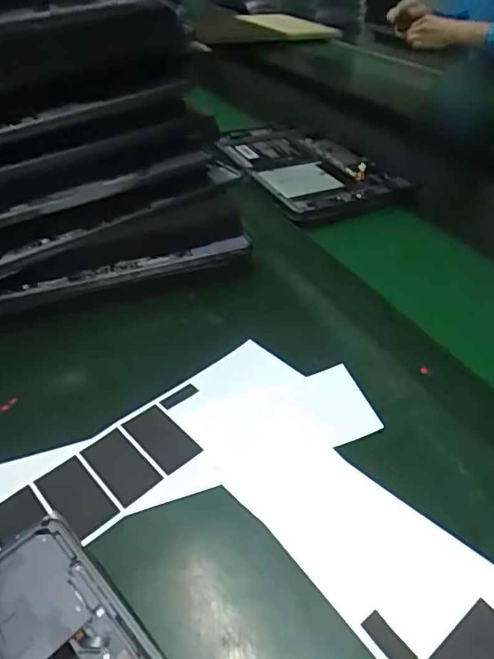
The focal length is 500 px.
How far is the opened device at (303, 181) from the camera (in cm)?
61.5
